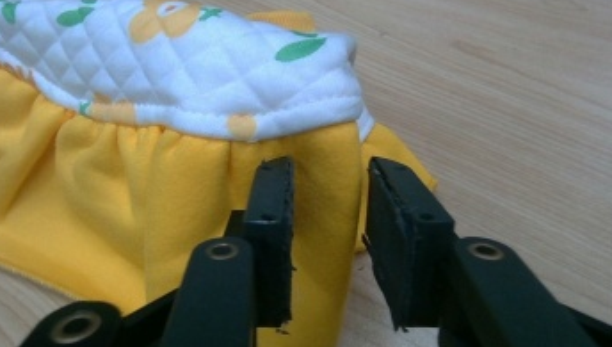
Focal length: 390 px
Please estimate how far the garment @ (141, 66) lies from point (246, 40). That's roughly 28 mm.
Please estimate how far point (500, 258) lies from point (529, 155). That's roughly 109 mm.
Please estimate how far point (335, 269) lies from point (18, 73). That's roughly 125 mm.
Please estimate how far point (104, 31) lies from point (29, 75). That's roughly 45 mm.
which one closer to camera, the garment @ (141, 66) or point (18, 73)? The garment @ (141, 66).
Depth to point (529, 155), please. That's 157 mm.
